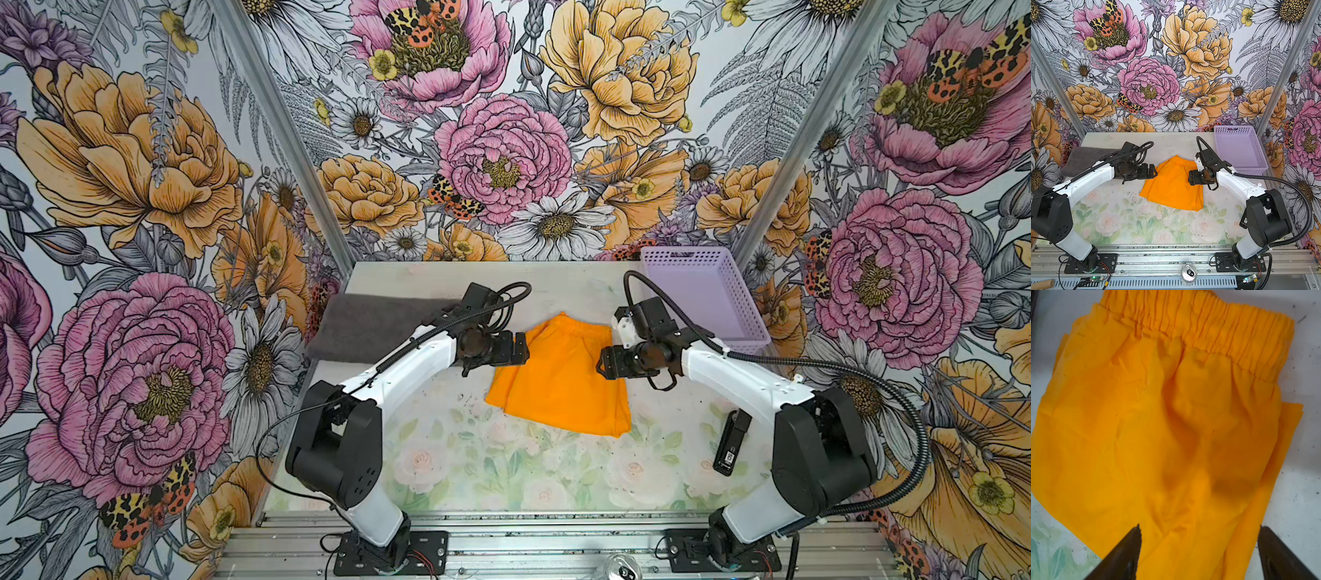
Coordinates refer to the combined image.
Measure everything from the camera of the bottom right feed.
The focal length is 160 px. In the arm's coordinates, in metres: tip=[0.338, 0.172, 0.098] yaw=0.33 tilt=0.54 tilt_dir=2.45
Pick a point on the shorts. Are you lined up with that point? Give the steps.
Shorts: at (1173, 428)
Going straight down, the gripper lands at: (1211, 510)
Offset right in the image ≈ -0.029 m
Offset up in the image ≈ 0.061 m
Image right, in the arm's axes = (cos(yaw), sin(yaw)) = (cos(0.33), sin(0.33)) = (0.946, 0.324)
Image up, in the arm's axes = (-sin(yaw), cos(yaw)) = (-0.324, 0.946)
Move = offset right × image right + offset up × image up = -0.029 × (0.946, 0.324) + 0.061 × (-0.324, 0.946) = (-0.047, 0.048) m
Goal = tip + move = (0.338, 0.172) + (-0.047, 0.048) = (0.291, 0.220) m
Distance to move = √((-0.047)² + 0.048²) = 0.067 m
Lined up (within 0.02 m)? 0.067 ≥ 0.02, so no
